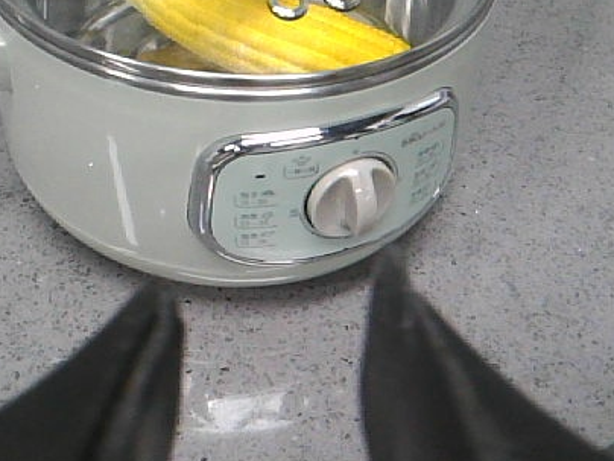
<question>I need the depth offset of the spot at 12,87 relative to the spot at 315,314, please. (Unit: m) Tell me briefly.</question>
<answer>That's about -0.057 m.</answer>
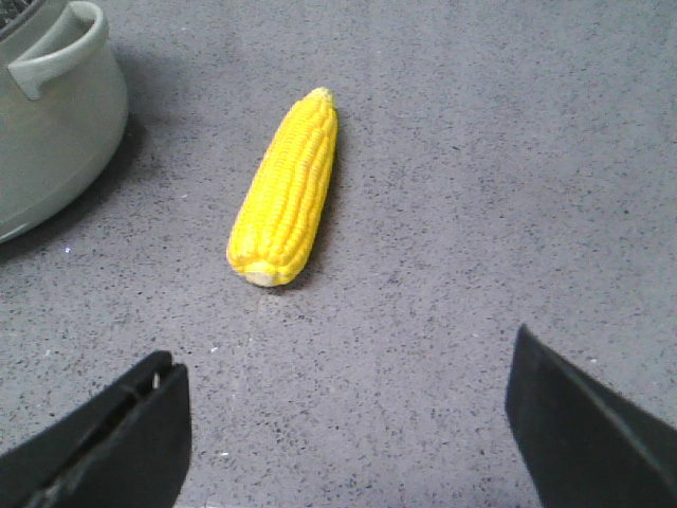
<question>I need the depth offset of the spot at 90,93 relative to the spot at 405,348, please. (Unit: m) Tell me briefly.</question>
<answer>That's about 0.050 m.</answer>
